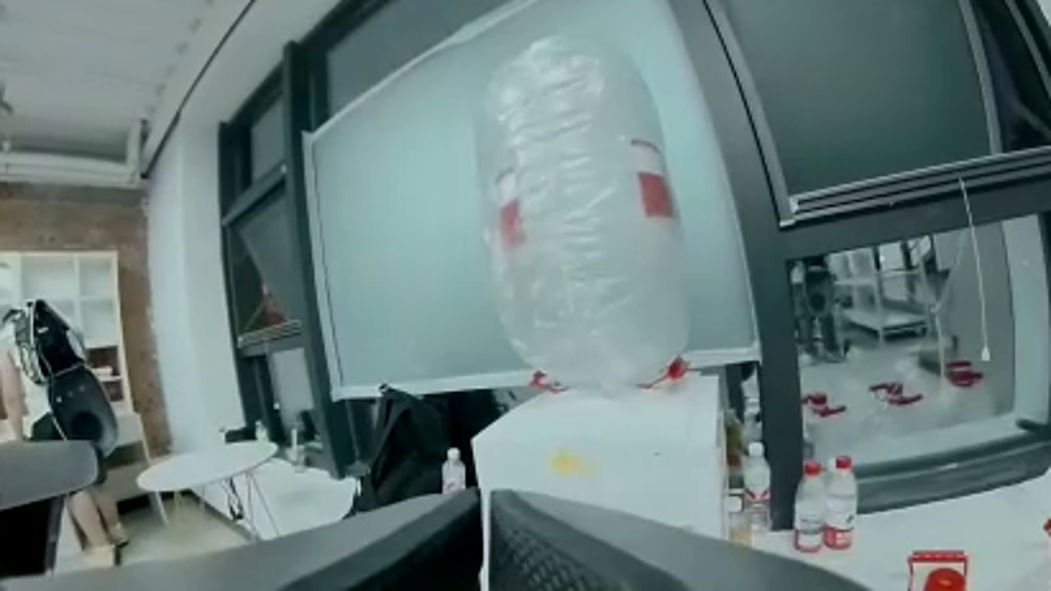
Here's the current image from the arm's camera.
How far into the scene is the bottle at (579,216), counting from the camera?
approx. 0.465m
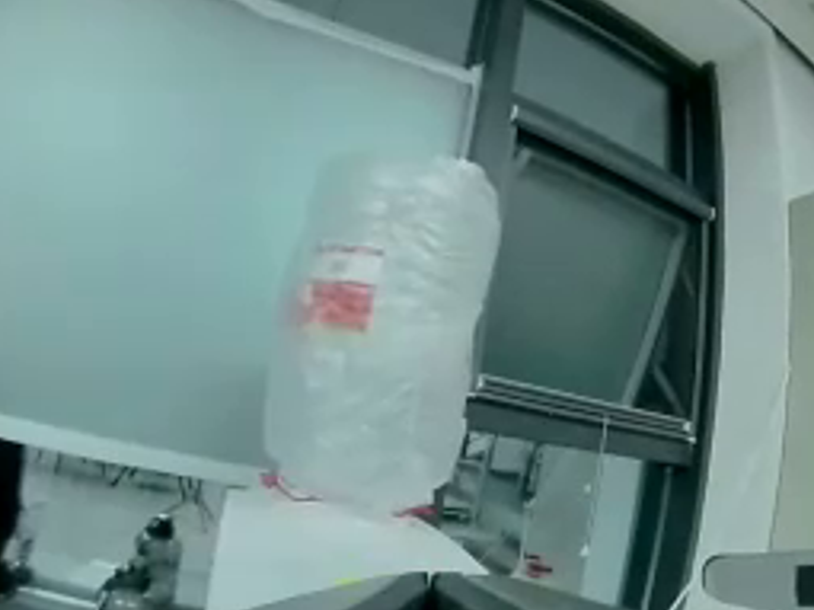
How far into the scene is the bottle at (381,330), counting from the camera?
approx. 0.569m
